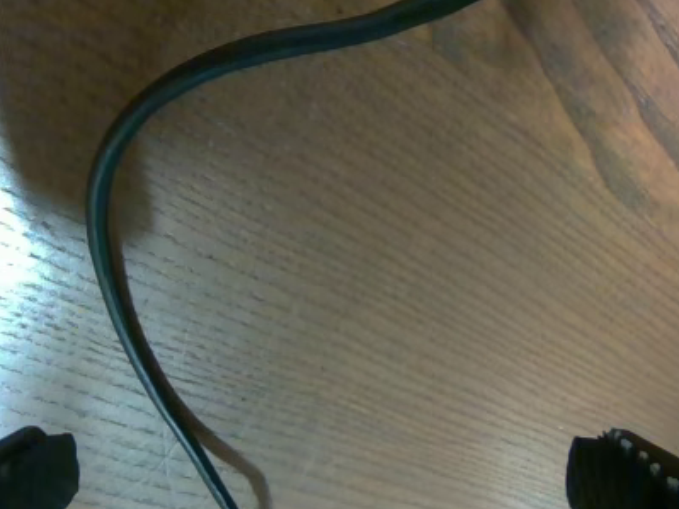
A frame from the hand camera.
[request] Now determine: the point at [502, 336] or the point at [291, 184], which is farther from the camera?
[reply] The point at [502, 336].
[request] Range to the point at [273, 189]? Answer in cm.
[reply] About 14.0 centimetres.
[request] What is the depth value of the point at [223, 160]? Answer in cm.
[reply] About 13.2 centimetres.
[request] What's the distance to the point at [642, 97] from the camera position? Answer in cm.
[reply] About 16.2 centimetres.
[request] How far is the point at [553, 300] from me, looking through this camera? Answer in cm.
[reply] About 19.0 centimetres.
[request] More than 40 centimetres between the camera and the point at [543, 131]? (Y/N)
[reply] N.
